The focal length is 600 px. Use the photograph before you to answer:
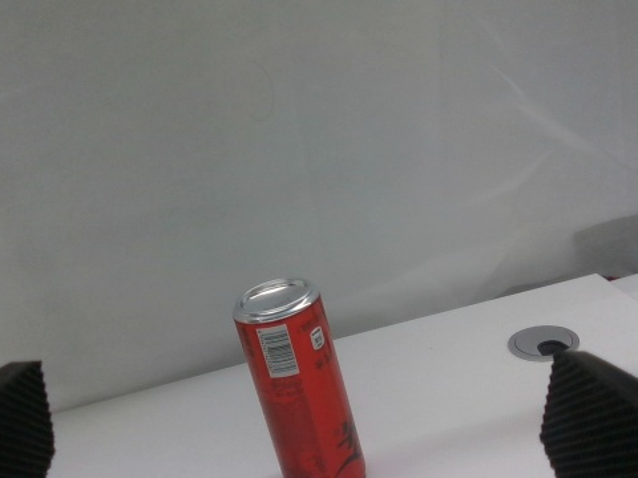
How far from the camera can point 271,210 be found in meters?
0.584

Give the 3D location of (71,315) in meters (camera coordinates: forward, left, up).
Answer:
(0.574, 0.243, -0.075)

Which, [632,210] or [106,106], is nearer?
[106,106]

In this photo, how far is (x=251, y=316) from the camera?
341 mm

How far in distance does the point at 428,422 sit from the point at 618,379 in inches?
14.16

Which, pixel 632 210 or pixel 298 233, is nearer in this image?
pixel 298 233

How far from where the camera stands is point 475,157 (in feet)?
2.006

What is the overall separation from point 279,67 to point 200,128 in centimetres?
9.2

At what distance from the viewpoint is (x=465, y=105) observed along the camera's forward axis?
0.595 m

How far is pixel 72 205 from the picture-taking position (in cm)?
54.5

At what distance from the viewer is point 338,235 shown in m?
0.604

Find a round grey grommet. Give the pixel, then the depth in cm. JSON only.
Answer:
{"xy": [545, 344], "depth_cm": 51.1}

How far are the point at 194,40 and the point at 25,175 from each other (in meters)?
0.196

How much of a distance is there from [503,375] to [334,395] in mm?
183

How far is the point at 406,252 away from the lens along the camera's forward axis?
624 millimetres

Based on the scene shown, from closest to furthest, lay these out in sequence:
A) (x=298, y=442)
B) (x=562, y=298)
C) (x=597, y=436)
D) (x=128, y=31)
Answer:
(x=597, y=436), (x=298, y=442), (x=128, y=31), (x=562, y=298)

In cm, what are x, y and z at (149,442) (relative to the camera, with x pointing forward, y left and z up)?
(50.3, 14.4, -17.4)

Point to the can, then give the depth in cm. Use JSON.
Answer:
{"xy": [299, 379], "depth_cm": 34.5}

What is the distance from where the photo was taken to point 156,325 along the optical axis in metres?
0.594
